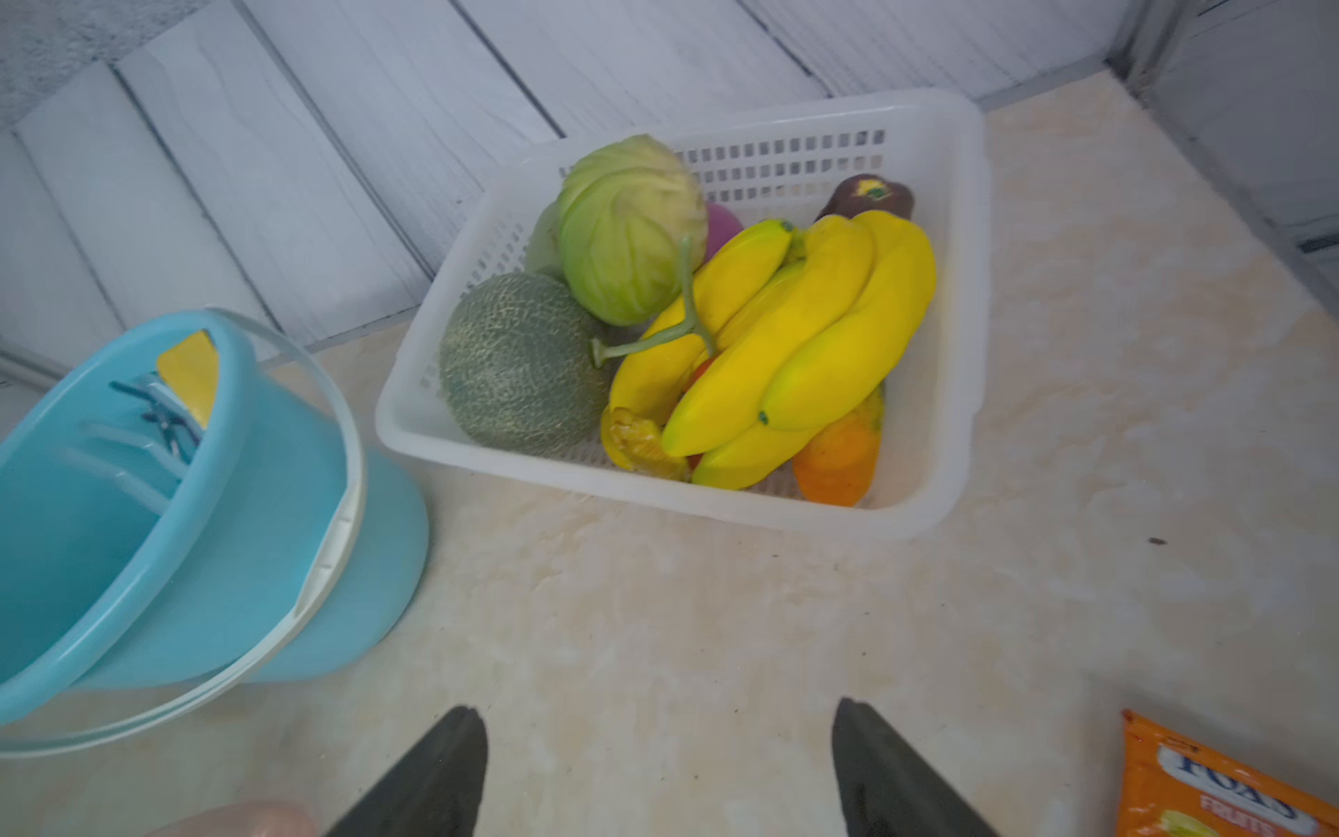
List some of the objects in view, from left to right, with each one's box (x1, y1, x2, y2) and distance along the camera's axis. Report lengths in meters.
1. yellow sponge: [157, 331, 219, 429]; 0.278 m
2. white plastic basket: [376, 90, 990, 538]; 0.328 m
3. green melon: [439, 273, 612, 455]; 0.277 m
4. green cabbage: [558, 135, 707, 326]; 0.256 m
5. yellow banana bunch: [601, 220, 796, 476]; 0.295 m
6. yellow banana bunch: [662, 216, 875, 456]; 0.222 m
7. yellow banana bunch: [761, 211, 936, 430]; 0.209 m

